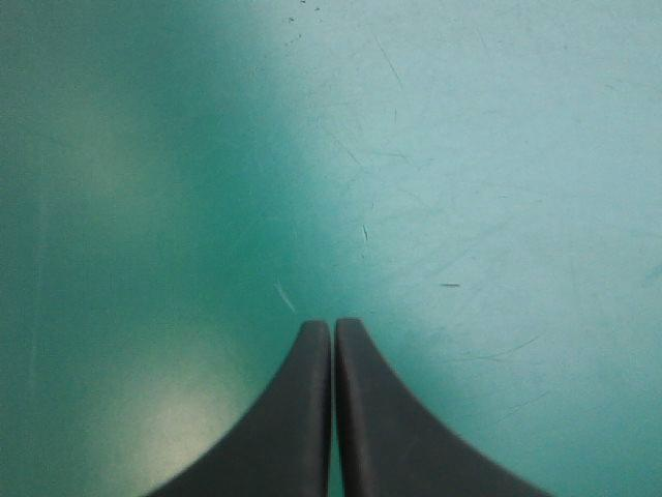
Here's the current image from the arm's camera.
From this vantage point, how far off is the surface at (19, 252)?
Roughly 30 cm
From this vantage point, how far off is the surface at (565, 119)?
Roughly 28 cm
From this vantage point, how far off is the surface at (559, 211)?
Roughly 27 cm
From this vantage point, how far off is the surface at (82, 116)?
Roughly 31 cm
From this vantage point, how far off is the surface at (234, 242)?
Roughly 29 cm
